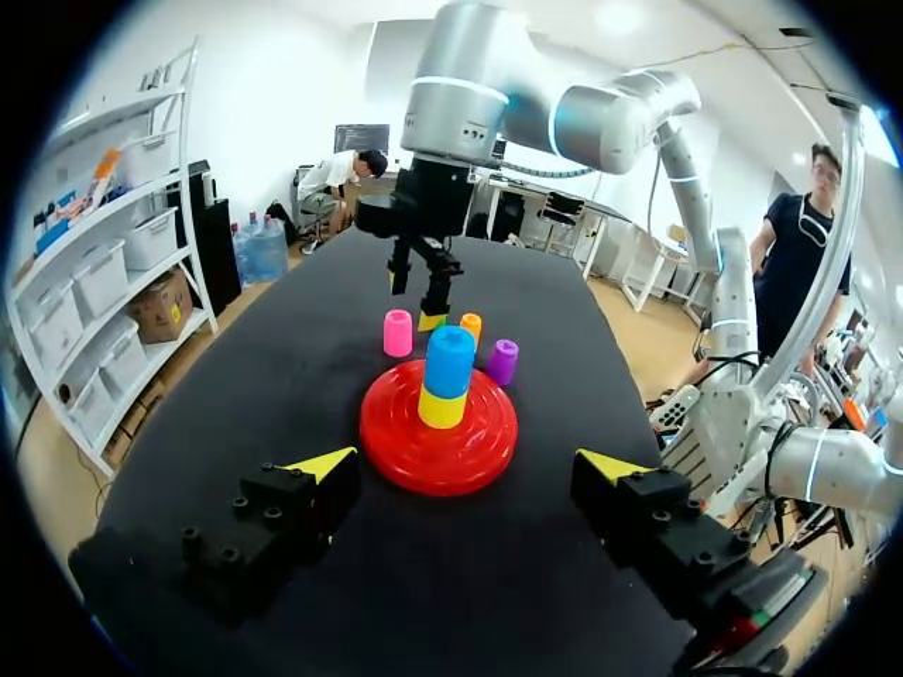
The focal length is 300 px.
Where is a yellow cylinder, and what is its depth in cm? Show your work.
Pixel: (440, 415)
Endpoints: (418, 405), (463, 413)
Size in pixels = sqrt((463 - 418)**2 + (413 - 405)**2) = 46 px
Actual size ~ 4.6 cm
Distance = focal length * actual size / size in pixels = 300 * 4.6 / 46 = 30.0 cm
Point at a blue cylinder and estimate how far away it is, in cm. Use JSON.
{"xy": [453, 346], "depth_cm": 24.2}
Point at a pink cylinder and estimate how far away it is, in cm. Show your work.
Pixel: (397, 325)
Endpoints: (398, 309), (398, 357)
Size in pixels = 357 - 309 = 48 px
Actual size ~ 6.5 cm
Distance = focal length * actual size / size in pixels = 300 * 6.5 / 48 = 40.6 cm
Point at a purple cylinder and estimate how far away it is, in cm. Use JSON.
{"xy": [502, 360], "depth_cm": 36.8}
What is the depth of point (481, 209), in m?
2.614
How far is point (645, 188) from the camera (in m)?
2.378
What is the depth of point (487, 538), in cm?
22.8
